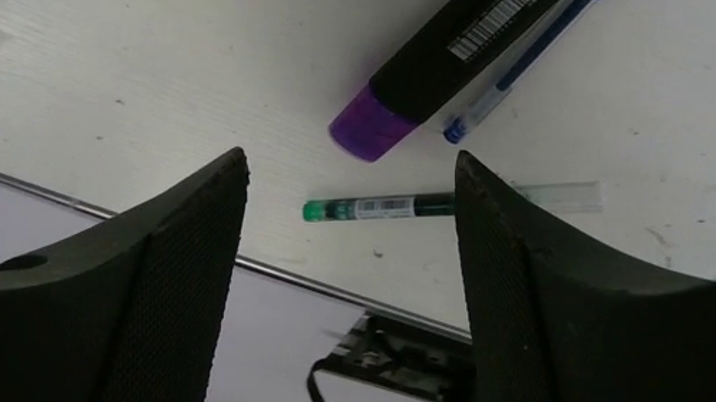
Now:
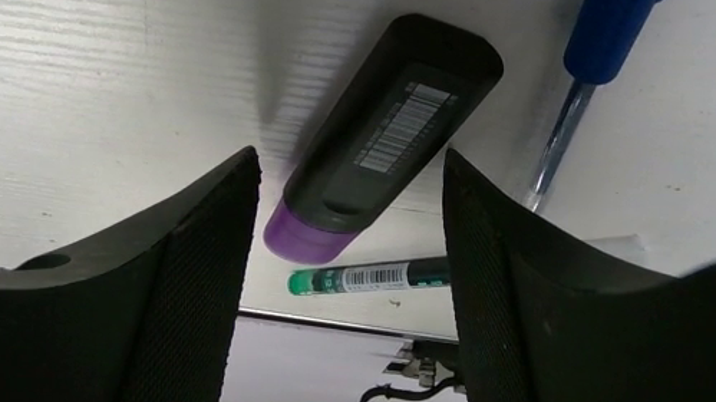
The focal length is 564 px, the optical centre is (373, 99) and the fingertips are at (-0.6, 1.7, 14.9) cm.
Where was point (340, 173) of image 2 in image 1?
[433, 55]
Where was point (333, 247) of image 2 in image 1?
[391, 140]
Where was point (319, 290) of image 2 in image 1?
[331, 217]
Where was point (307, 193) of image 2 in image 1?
[396, 74]
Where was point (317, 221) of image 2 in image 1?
[395, 104]
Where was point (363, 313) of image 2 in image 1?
[343, 266]
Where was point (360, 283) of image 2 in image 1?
[371, 210]
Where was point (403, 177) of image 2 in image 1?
[473, 67]
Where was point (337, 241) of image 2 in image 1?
[397, 130]
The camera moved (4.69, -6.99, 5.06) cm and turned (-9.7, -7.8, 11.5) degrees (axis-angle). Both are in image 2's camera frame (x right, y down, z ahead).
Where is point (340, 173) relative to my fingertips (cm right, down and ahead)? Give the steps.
Same point in image 1: (433, 55)
Lens distortion: small
Without the rotation = (433, 55) rotated by (9.7, 7.8, -11.5) degrees = (494, -65)
Shift in y = -65 - 173 = -238 px
Pixels from centre = -65 - 99 = -164 px
Depth = (focal length · move down - pixels from centre · move ahead) / shift = (564 · (-6.99) - (-164) · 5.06) / (-238) = (-3942.36 - (-829.84)) / (-238) = -3112.52 / (-238) = 13.1 cm
Right of the camera = (x - centre x) · depth / focal length = (340 - 373) · 13.1 / 564 = -0.8 cm
Down from the camera = (y - centre y) · depth / focal length = (173 - 99) · 13.1 / 564 = 1.7 cm
From the fingertips = (right, down, depth) - fingertips = (-0.8, 1.7, 13.1) - (-0.6, 1.7, 14.9) = (-0.2, 0.0, -1.8) cm
Between the fingers? maybe
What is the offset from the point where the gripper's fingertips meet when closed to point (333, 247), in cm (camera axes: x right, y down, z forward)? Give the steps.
Same point in image 1: (391, 140)
Lens distortion: small
Without the rotation = (391, 140) rotated by (9.7, 7.8, -11.5) degrees = (467, 32)
Shift in y = 32 - 247 = -215 px
Pixels from centre = 32 - 99 = -67 px
Depth = (focal length · move down - pixels from centre · move ahead) / shift = (564 · (-6.99) - (-67) · 5.06) / (-215) = (-3942.36 - (-339.02)) / (-215) = -3603.34 / (-215) = 16.8 cm
Right of the camera = (x - centre x) · depth / focal length = (333 - 373) · 16.8 / 564 = -1.2 cm
Down from the camera = (y - centre y) · depth / focal length = (247 - 99) · 16.8 / 564 = 4.4 cm
From the fingertips = (right, down, depth) - fingertips = (-1.2, 4.4, 16.8) - (-0.6, 1.7, 14.9) = (-0.6, 2.7, 1.9) cm
Between the fingers? no
